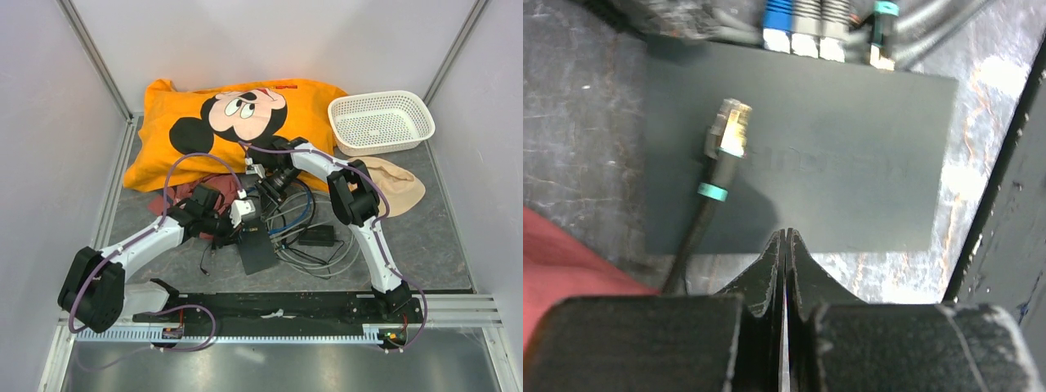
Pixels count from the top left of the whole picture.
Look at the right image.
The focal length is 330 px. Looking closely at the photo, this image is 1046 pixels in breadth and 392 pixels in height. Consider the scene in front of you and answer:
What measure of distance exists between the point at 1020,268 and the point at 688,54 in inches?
10.39

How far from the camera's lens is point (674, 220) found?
16.0 cm

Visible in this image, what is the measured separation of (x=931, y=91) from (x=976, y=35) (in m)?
0.079

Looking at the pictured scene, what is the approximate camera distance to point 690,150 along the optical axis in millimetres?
156

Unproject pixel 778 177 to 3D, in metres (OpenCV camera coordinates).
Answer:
(-0.003, -0.009, 0.168)

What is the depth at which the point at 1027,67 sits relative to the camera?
0.228 metres

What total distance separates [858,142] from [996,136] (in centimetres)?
12.3

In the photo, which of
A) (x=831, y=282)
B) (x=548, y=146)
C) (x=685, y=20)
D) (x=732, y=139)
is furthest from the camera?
(x=548, y=146)

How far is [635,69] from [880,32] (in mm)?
130

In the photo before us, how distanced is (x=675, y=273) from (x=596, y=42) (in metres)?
0.125

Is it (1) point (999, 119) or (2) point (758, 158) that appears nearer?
(2) point (758, 158)

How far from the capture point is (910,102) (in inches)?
6.97

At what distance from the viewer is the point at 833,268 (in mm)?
212

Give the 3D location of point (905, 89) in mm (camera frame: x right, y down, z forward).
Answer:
(64, -57, 175)

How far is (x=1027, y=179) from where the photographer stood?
235mm

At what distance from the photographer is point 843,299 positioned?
79mm

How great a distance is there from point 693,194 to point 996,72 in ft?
0.707

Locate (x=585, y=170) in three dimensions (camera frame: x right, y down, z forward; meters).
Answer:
(-0.104, -0.013, 0.175)

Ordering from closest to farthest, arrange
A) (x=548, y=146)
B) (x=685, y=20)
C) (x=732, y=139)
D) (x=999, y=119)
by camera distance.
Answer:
(x=685, y=20) < (x=732, y=139) < (x=548, y=146) < (x=999, y=119)

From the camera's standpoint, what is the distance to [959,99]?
21.9 cm

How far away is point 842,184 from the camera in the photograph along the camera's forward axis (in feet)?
0.578

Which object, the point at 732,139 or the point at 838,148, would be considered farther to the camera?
the point at 838,148

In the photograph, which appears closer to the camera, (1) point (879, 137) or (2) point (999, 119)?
(1) point (879, 137)
